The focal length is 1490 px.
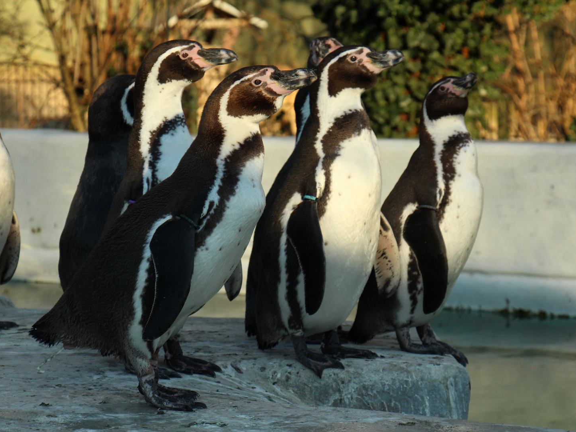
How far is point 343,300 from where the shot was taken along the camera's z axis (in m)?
5.82

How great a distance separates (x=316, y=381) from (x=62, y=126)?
15972 mm

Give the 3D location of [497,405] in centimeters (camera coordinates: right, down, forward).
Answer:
(94, 85, 671)

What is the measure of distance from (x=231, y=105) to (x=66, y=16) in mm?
12946

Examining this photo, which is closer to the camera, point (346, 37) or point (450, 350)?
point (450, 350)

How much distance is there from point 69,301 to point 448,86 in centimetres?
259

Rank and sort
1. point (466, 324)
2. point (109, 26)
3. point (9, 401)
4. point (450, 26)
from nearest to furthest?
point (9, 401)
point (466, 324)
point (450, 26)
point (109, 26)

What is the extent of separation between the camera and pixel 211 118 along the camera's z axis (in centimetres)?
488

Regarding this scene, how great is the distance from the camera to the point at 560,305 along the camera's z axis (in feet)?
33.4

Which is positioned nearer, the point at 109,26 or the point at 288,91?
the point at 288,91

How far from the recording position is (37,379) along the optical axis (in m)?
5.14

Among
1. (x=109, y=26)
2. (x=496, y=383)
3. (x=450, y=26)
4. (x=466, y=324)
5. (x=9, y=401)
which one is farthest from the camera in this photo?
(x=109, y=26)

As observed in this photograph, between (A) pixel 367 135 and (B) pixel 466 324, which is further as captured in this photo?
(B) pixel 466 324

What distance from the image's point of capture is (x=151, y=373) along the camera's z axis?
15.0ft

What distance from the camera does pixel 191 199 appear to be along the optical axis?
178 inches

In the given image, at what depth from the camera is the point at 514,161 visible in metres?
10.4

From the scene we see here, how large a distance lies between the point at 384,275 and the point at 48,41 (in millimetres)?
27442

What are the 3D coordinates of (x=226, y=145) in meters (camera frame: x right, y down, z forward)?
(-0.20, -0.23, 4.79)

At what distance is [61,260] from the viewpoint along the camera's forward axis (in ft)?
21.9

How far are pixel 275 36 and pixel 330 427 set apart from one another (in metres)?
26.2

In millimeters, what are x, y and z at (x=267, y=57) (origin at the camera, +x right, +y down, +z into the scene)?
(-362, -2781, 26265)

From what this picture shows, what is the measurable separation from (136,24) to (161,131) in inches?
464

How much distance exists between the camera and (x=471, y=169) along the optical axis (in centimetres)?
660
